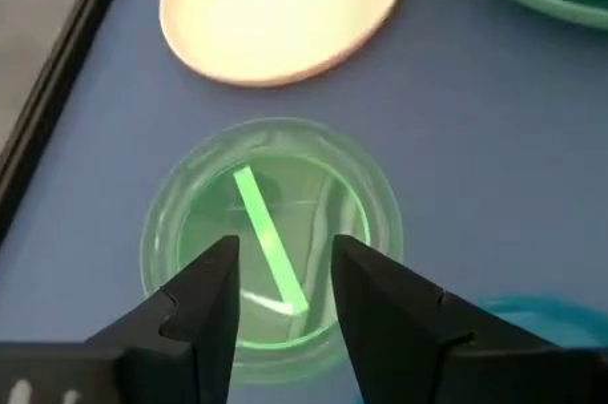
| tool tip to the small lime plate at (204, 229) | 18 centimetres |
